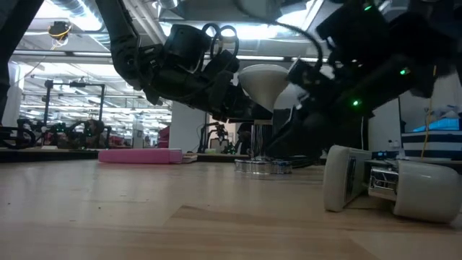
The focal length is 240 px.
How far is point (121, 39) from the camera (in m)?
0.395
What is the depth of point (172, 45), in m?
0.413
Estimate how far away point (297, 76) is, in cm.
29.5
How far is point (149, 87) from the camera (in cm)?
40.8
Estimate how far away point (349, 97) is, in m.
0.290
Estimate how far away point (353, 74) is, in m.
0.297
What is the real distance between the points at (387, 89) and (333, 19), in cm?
10.4
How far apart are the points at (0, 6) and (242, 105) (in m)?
0.421
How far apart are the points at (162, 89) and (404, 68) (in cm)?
34.3
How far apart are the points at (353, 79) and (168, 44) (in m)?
0.308
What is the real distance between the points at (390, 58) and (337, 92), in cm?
6.8
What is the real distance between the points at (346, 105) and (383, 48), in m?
0.091
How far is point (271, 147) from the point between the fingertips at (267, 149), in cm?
2.5
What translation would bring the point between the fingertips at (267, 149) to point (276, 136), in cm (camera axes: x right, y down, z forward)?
1.4, -2.1, 0.5
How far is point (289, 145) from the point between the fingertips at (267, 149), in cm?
4.5
